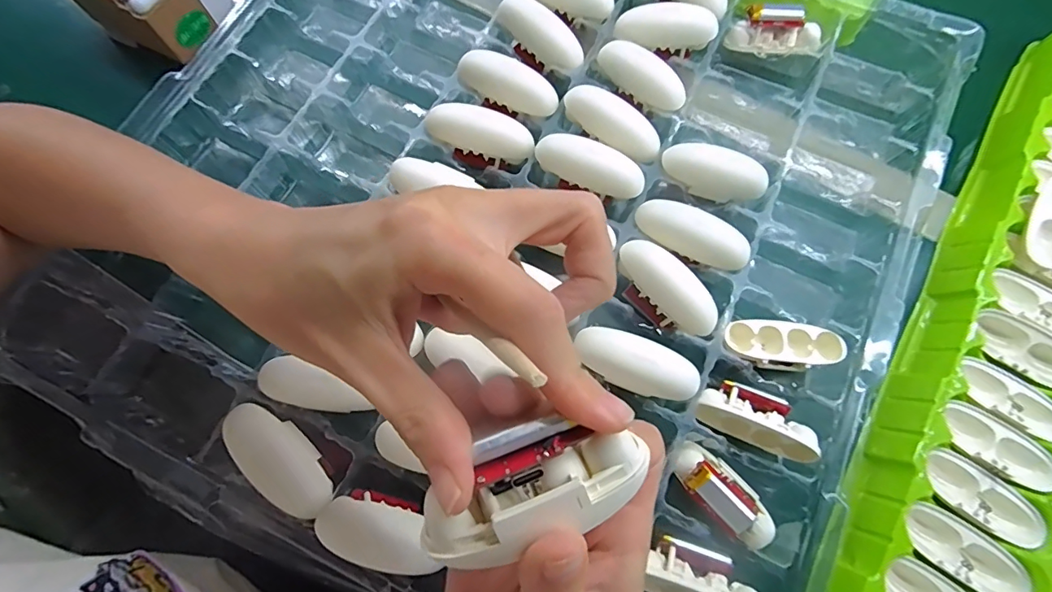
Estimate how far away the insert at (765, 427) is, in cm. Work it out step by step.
Edge pixels: (697, 399), (820, 449)
Actual span ≈ 7.2 cm
Span in the image = √((820 − 697)² + (449 − 399)²) = 133 px
Focal length ≈ 470 px
Distance = focal length × actual span ÷ span in the image = 470 × 7.2 ÷ 133 = 25.4 cm
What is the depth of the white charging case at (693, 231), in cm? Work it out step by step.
Edge pixels: (636, 209), (749, 260)
Actual span ≈ 7.2 cm
Span in the image = √((749 − 636)² + (260 − 209)²) = 124 px
Distance = focal length × actual span ÷ span in the image = 470 × 7.2 ÷ 124 = 27.3 cm
